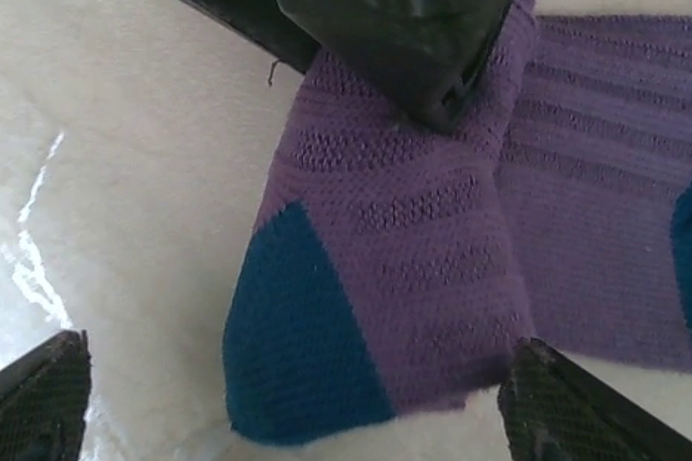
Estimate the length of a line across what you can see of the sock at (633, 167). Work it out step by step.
Physical span ~ 8.6 cm
Endpoints: (633, 18), (633, 362)
Span in the image = 362 - 18 = 344 px
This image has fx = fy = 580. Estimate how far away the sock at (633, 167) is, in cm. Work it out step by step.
Distance from the camera = focal length * physical span / span in the image = 580 * 8.6 / 344 = 14.5 cm
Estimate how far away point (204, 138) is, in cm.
14.0
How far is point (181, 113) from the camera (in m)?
0.140
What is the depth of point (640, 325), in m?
0.142
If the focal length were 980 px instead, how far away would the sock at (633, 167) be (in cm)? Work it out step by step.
Distance from the camera = focal length * physical span / span in the image = 980 * 8.6 / 344 = 24.5 cm
